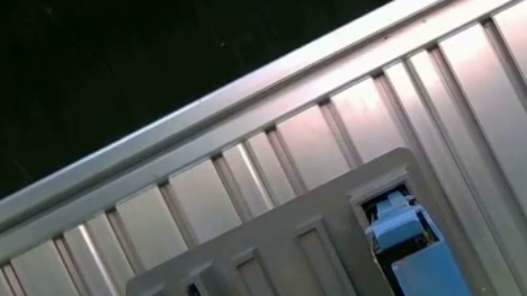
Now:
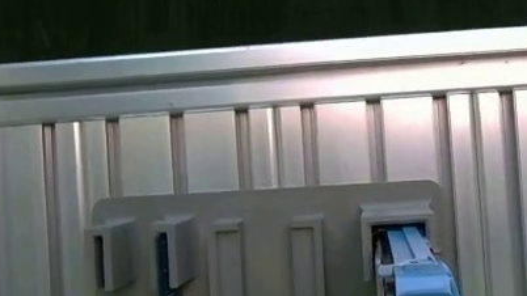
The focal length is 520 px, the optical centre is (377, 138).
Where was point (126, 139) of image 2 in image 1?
[129, 221]
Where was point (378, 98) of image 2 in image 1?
[327, 97]
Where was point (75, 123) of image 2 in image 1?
[80, 226]
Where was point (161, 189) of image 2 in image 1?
[176, 250]
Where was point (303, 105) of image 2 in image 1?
[267, 129]
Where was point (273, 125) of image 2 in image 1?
[248, 157]
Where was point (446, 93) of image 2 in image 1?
[382, 69]
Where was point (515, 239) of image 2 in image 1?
[492, 167]
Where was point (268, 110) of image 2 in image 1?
[238, 146]
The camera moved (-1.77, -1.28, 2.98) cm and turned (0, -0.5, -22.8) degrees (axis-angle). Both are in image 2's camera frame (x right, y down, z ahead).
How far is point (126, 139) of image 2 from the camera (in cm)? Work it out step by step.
Same point in image 1: (129, 221)
Lens distortion: small
Corrected for the turn = (129, 221) rotated by (0, 0.5, 22.8) degrees = (122, 119)
Parallax in y = 119 − 139 = -20 px
Pixels from centre = 119 − 138 = -19 px
Depth = (focal length × move down − pixels from centre × move ahead) / parallax = (520 × (-1.28) − (-19) × 2.98) / (-20) = (-665.6 − (-56.62)) / (-20) = -608.98 / (-20) = 30.4 cm
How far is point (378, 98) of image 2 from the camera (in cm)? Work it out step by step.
Same point in image 1: (327, 97)
Lens distortion: small
Corrected for the turn = (327, 97) rotated by (0, 0.5, 22.8) degrees = (351, 82)
Parallax in x = 351 − 378 = -27 px
Pixels from centre = 351 − 377 = -26 px
Depth = (focal length × move right − pixels from centre × move ahead) / parallax = (520 × (-1.77) − (-26) × 2.98) / (-27) = (-920.4 − (-77.48)) / (-27) = -842.92 / (-27) = 31.2 cm
